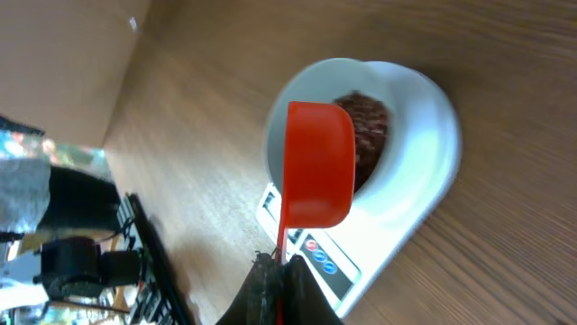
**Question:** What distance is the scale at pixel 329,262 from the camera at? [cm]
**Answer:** 27.7

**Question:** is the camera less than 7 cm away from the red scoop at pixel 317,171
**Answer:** no

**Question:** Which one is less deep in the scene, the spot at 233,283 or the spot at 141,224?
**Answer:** spot at 233,283

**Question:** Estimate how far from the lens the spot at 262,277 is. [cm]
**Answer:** 7.4

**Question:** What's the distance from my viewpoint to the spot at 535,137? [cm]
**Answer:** 20.3

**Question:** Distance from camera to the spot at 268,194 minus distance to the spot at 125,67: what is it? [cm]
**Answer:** -50.7

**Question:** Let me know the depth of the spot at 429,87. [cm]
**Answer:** 22.5

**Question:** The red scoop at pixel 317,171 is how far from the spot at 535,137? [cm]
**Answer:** 19.4

